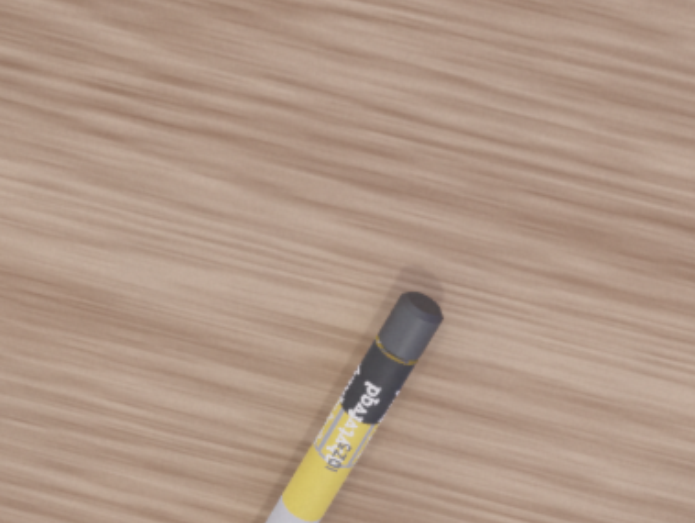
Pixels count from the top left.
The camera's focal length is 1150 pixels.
Prompt: Give me the depth of the pen @ x=325, y=467.
A) 21.0 cm
B) 10.8 cm
C) 2.8 cm
D) 5.5 cm
Response: A

Prompt: Distance of point x=545, y=52 from camera < 31 cm?
A) No
B) Yes
Response: B

Prompt: What's the depth of point x=301, y=382 in this frame?
A) 45.5 cm
B) 21.4 cm
C) 10.0 cm
D) 96.9 cm
Response: B

Prompt: Where along the depth axis is point x=4, y=244, counting from the camera?
A) 57.3 cm
B) 35.0 cm
C) 21.4 cm
D) 93.8 cm
Response: C

Prompt: Need depth of point x=81, y=26 from the camera.
A) 19.5 cm
B) 13.5 cm
Response: A

Prompt: What depth does the camera see point x=138, y=441 at?
A) 22.5 cm
B) 34.2 cm
Response: A

Prompt: What distance separates the pen @ x=325, y=467 from point x=81, y=26?
A) 26.4 cm
B) 5.1 cm
C) 8.8 cm
D) 15.2 cm
Response: C

